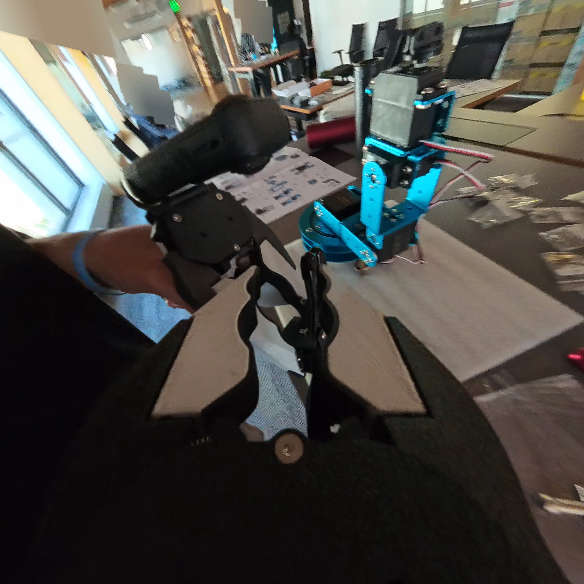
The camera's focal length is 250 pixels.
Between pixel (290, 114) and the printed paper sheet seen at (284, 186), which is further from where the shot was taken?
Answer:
Pixel (290, 114) is farther.
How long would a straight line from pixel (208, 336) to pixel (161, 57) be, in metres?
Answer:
~7.337 m
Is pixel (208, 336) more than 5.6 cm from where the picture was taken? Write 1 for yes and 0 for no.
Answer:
1
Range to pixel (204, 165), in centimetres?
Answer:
The depth is 12.6 cm.
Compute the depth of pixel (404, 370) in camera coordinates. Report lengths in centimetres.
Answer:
It's 7.3 cm away.
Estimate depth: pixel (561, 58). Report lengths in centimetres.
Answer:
It's roughly 276.9 cm from the lens.
